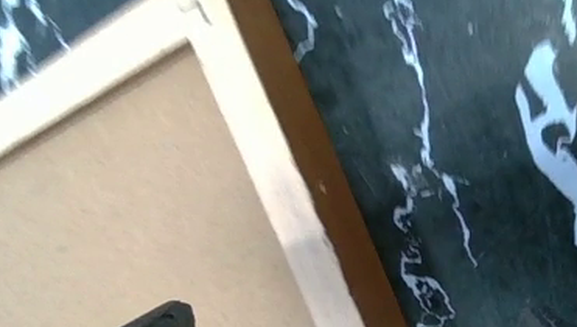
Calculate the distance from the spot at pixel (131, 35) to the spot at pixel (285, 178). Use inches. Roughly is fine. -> approx. 2 inches
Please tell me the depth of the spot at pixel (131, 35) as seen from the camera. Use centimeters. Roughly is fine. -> approx. 20 centimeters
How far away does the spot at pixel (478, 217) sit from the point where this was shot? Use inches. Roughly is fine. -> approx. 7 inches
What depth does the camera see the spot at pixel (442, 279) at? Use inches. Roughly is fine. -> approx. 7 inches
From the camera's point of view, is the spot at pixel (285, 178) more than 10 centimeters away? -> yep
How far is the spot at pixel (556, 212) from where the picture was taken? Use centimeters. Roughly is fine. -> approx. 16 centimeters
